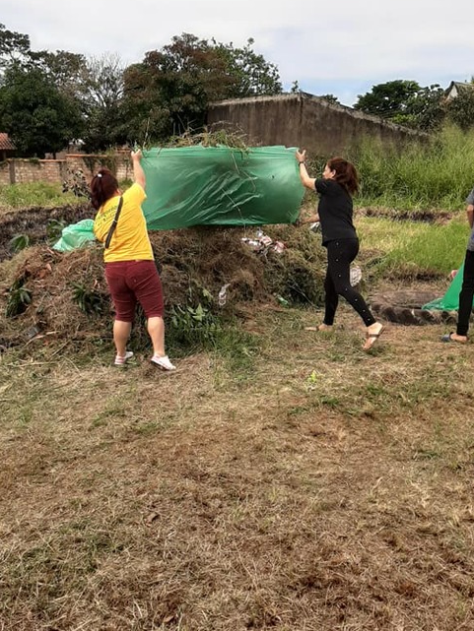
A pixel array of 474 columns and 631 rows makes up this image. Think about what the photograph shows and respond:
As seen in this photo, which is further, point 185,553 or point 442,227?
point 442,227

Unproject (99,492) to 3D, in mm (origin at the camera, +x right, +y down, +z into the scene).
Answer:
(-628, 807, 2486)

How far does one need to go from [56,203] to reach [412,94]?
31.2 metres

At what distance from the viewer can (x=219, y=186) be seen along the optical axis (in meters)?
4.14

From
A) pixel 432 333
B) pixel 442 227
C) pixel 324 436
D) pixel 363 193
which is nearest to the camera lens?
pixel 324 436

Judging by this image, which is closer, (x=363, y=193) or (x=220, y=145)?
(x=220, y=145)

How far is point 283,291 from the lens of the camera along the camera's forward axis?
5657 millimetres

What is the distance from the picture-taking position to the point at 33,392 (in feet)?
12.0

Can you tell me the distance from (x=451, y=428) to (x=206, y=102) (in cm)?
1787

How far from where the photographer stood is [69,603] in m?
1.88

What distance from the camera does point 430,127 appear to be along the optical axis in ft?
51.1

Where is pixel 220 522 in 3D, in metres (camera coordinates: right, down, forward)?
(-0.07, 0.86, 2.27)

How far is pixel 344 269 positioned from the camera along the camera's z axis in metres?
4.14

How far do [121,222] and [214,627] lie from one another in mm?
2602

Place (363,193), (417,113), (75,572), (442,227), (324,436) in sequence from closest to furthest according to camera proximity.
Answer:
(75,572) → (324,436) → (442,227) → (363,193) → (417,113)

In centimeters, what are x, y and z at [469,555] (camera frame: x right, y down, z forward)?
(87, 90, 207)

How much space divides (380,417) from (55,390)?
210 cm

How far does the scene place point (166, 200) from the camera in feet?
13.5

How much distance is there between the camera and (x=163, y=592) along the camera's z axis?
1914 millimetres

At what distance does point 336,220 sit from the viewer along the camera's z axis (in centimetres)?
411

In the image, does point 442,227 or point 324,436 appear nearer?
point 324,436

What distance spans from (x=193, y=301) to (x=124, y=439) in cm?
187

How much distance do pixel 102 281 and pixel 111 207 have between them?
103 cm
